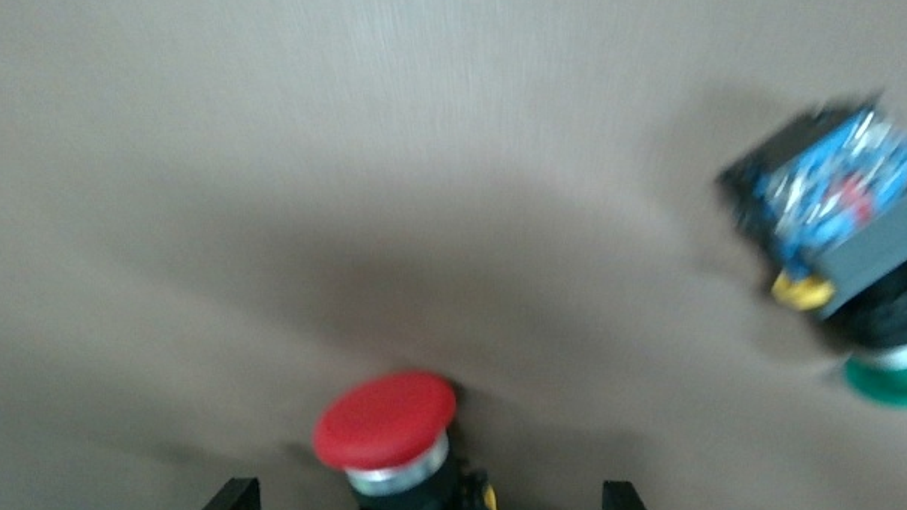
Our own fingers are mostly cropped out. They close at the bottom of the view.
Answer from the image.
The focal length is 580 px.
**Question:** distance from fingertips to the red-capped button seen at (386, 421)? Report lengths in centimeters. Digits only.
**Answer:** 2.7

